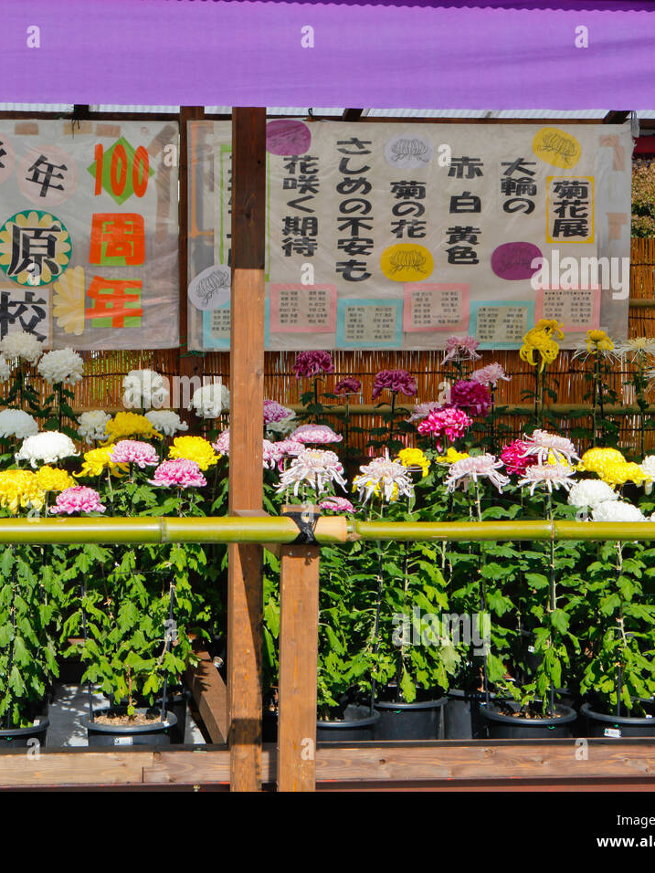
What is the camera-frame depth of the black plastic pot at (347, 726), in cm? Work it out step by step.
Opposite edges: (316, 724), (378, 722)
Physical size across the view ≈ 22.4 cm
Size in the image = √((378 − 316)² + (724 − 722)²) = 62 px
Focal length ≈ 1110 px
Distance from the camera = focal length × physical size / size in the image = 1110 × 22.4 / 62 = 401.0 cm
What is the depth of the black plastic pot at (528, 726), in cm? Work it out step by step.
Opposite edges: (482, 717), (576, 717)
Physical size across the view ≈ 34.4 cm
Size in the image = 576 − 482 = 94 px
Distance from the camera = focal length × physical size / size in the image = 1110 × 34.4 / 94 = 406.2 cm
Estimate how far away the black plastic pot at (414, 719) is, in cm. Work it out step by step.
Opposite edges: (377, 720), (442, 718)
Physical size across the view ≈ 24.0 cm
Size in the image = √((442 − 377)² + (720 − 718)²) = 65 px
Distance from the camera = focal length × physical size / size in the image = 1110 × 24.0 / 65 = 409.8 cm
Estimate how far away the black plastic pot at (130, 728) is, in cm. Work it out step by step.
Opposite edges: (84, 725), (176, 723)
Physical size across the view ≈ 32.8 cm
Size in the image = √((176 − 84)² + (725 − 723)²) = 92 px
Distance from the camera = focal length × physical size / size in the image = 1110 × 32.8 / 92 = 395.7 cm
